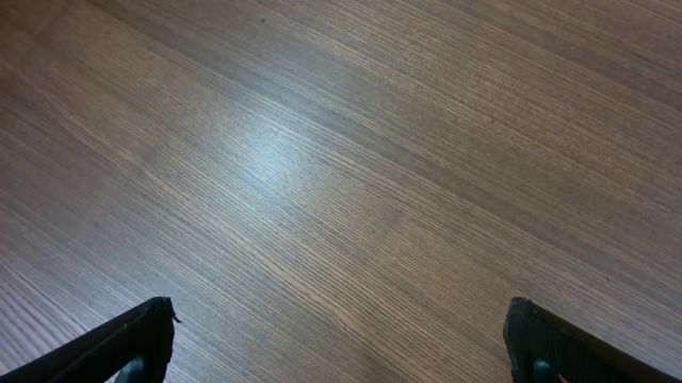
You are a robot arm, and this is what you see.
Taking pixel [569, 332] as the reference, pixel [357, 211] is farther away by 0.206 metres.
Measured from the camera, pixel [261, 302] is 0.272 metres away.
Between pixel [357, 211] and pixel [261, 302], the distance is 0.105 metres.
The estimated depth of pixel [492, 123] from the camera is 0.278 metres.
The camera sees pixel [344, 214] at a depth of 0.278 metres.
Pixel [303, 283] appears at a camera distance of 0.272 metres.
